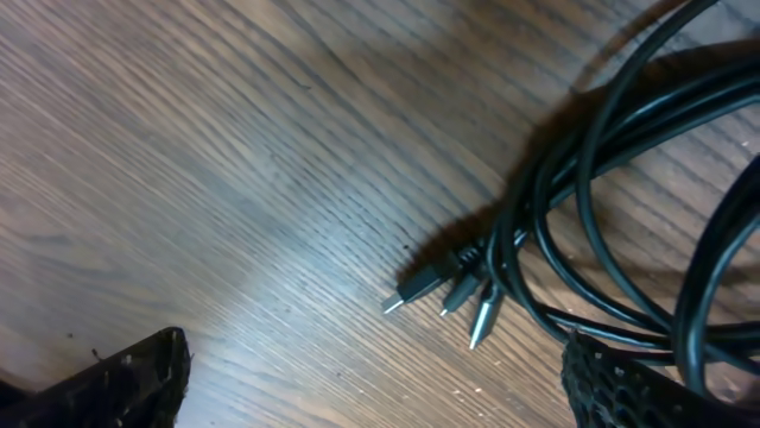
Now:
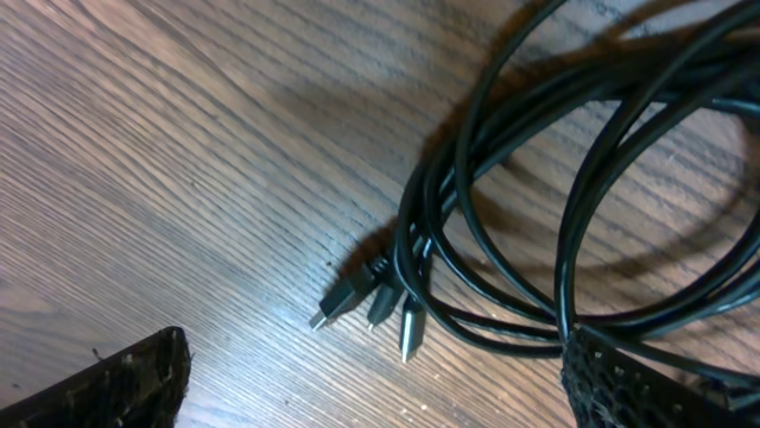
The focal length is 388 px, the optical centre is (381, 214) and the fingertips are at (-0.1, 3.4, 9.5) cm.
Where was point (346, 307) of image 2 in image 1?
[423, 293]
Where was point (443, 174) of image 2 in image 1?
[559, 167]
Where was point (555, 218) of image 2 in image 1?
[659, 220]
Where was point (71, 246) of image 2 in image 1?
[137, 209]
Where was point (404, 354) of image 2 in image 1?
[472, 342]
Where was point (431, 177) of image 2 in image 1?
[546, 171]
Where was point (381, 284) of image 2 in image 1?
[468, 274]
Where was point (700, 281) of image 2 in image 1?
out of view
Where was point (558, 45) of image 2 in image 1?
[712, 35]
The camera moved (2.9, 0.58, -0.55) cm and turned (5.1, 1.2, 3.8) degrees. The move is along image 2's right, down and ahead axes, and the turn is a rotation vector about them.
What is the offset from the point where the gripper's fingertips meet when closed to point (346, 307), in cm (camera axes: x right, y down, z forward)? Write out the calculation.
In image 1: (423, 293)
Lens distortion: small
With the camera's turn undone = (423, 293) rotated by (-5.1, -1.2, -3.8) degrees = (422, 327)
Parallax in x = 422 − 346 = 76 px
Pixels from centre = 422 − 381 = 41 px
Depth = (focal length × move right − pixels from centre × move ahead) / parallax = (388 × 2.9 − 41 × (-0.55)) / 76 = (1125.2 − (-22.55)) / 76 = 1147.75 / 76 = 15.1 cm
Right of the camera = (x − centre x) × depth / focal length = (346 − 381) × 15.1 / 388 = -1.4 cm
Down from the camera = (y − centre y) × depth / focal length = (307 − 214) × 15.1 / 388 = 3.6 cm
From the fingertips = (right, down, depth) − fingertips = (-1.4, 3.6, 15.1) − (-0.1, 3.4, 9.5) = (-1.3, 0.2, 5.6) cm
Between the fingers? no
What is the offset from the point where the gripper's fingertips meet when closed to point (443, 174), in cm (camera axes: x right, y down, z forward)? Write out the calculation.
In image 1: (559, 167)
Lens distortion: small
With the camera's turn undone = (559, 167) rotated by (-5.1, -1.2, -3.8) degrees = (546, 191)
Parallax in x = 546 − 443 = 103 px
Pixels from centre = 546 − 381 = 165 px
Depth = (focal length × move right − pixels from centre × move ahead) / parallax = (388 × 2.9 − 165 × (-0.55)) / 103 = (1125.2 − (-90.75)) / 103 = 1215.95 / 103 = 11.8 cm
Right of the camera = (x − centre x) × depth / focal length = (443 − 381) × 11.8 / 388 = 1.9 cm
Down from the camera = (y − centre y) × depth / focal length = (174 − 214) × 11.8 / 388 = -1.2 cm
From the fingertips = (right, down, depth) − fingertips = (1.9, -1.2, 11.8) − (-0.1, 3.4, 9.5) = (2.0, -4.6, 2.3) cm
Between the fingers? no
